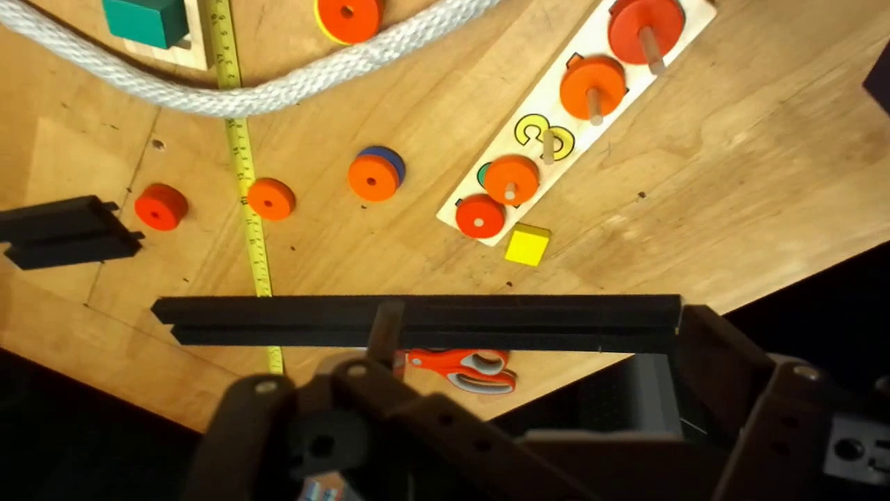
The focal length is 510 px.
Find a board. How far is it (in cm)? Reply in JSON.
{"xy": [503, 145], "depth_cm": 34.1}
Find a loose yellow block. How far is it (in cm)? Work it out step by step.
Position in the image: (528, 244)
Endpoints: (510, 240), (544, 250)
Span in pixels = √((544 − 510)² + (250 − 240)²) = 35 px
Physical span ≈ 2.9 cm
Distance from the camera = focal length × physical span / span in pixels = 510 × 2.9 / 35 = 42.3 cm
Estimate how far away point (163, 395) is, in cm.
73.7
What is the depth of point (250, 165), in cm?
40.1
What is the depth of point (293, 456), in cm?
11.2
